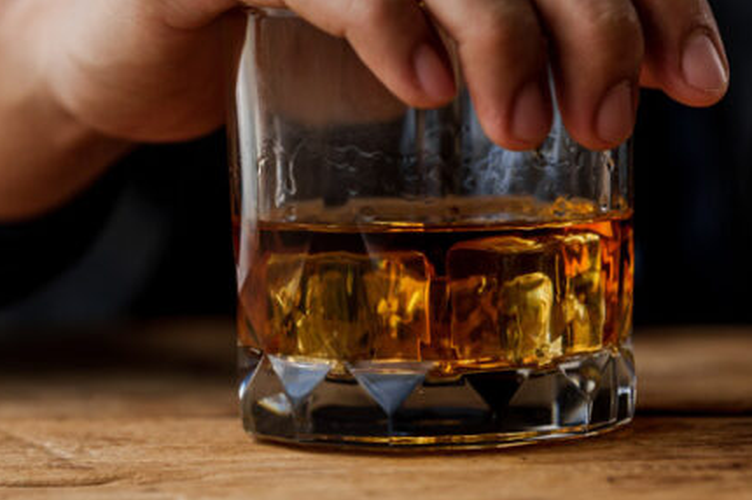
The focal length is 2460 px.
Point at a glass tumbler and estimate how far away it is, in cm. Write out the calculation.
Pixel: (417, 261)
Edges: (231, 119), (628, 420)
Span in the image = √((628 − 231)² + (420 − 119)²) = 498 px
True span ≈ 10.2 cm
Depth = focal length × true span / span in the image = 2460 × 10.2 / 498 = 50.4 cm
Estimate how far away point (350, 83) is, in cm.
49.3
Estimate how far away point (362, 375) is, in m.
0.501
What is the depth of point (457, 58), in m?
0.490
